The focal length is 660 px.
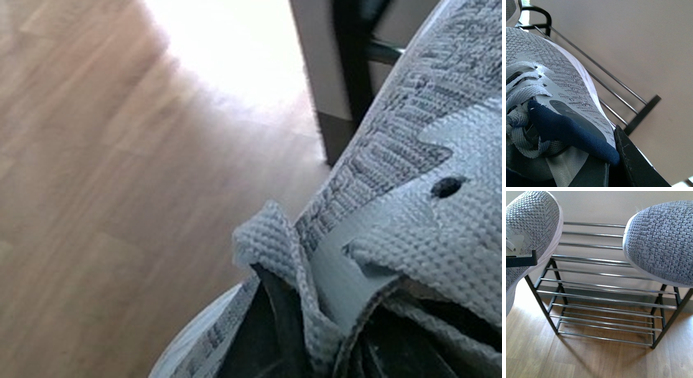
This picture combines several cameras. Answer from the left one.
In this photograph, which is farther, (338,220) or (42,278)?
(42,278)

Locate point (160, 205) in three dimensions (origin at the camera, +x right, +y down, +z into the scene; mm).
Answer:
(-140, 24, 1026)

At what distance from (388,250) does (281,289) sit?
1.4 centimetres

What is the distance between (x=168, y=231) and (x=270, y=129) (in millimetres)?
229

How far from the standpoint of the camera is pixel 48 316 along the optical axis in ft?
3.164

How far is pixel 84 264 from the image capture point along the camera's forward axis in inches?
39.32

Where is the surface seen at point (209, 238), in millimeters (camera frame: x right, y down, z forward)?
(-60, 70, 973)

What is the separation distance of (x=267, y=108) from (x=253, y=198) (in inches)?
6.93

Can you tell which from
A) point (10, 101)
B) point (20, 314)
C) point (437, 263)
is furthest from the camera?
point (10, 101)

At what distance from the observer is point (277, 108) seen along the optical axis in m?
1.078

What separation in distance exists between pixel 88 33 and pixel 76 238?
48.4cm

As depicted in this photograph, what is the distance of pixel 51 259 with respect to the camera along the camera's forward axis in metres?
1.018

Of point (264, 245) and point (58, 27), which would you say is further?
point (58, 27)

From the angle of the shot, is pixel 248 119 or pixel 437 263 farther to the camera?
pixel 248 119

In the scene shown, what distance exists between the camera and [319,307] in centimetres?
8.2

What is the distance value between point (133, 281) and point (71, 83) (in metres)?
0.462

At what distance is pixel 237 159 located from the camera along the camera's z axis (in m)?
1.040

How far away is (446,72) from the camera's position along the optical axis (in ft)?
0.360

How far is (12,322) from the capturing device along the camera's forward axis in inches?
38.23

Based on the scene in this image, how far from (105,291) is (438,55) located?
2.958ft

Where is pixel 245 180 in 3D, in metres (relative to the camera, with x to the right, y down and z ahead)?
(-0.008, -0.014, 1.010)

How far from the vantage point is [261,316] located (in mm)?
80

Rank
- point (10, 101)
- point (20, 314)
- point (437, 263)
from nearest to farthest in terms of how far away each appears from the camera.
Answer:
1. point (437, 263)
2. point (20, 314)
3. point (10, 101)
